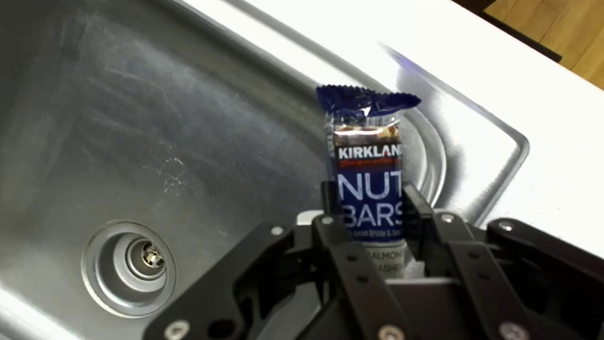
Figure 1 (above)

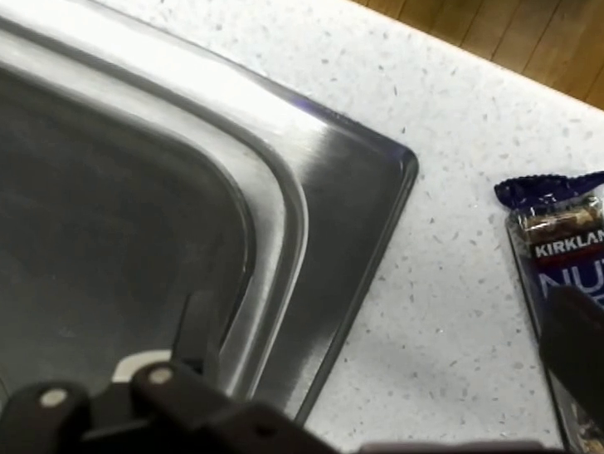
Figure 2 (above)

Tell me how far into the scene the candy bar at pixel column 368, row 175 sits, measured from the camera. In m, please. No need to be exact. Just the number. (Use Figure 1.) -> 0.15
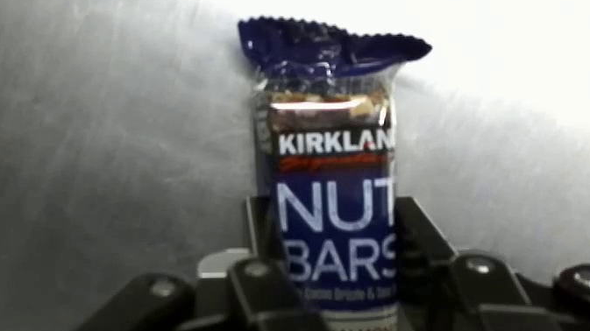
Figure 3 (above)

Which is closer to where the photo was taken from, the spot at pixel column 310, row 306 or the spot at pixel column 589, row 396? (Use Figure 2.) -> spot at pixel column 589, row 396
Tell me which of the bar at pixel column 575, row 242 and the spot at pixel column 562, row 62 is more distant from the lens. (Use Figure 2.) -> spot at pixel column 562, row 62
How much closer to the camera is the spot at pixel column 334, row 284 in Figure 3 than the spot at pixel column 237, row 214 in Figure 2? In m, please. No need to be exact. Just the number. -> 0.12
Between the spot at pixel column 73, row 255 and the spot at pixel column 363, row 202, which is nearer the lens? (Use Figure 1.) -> spot at pixel column 363, row 202
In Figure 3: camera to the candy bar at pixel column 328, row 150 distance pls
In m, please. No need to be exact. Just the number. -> 0.16
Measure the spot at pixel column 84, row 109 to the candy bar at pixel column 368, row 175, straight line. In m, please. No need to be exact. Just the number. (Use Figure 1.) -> 0.35
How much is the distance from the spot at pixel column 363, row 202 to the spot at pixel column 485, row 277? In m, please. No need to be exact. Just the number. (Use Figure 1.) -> 0.07
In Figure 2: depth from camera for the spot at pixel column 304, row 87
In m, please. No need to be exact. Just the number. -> 0.25
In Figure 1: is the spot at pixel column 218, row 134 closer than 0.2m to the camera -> No.
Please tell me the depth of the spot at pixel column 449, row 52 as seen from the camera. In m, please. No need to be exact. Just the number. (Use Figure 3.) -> 0.18
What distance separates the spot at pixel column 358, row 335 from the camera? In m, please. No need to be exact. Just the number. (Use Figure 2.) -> 0.27
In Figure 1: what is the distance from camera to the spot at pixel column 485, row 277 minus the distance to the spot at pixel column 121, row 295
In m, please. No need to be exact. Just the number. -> -0.34
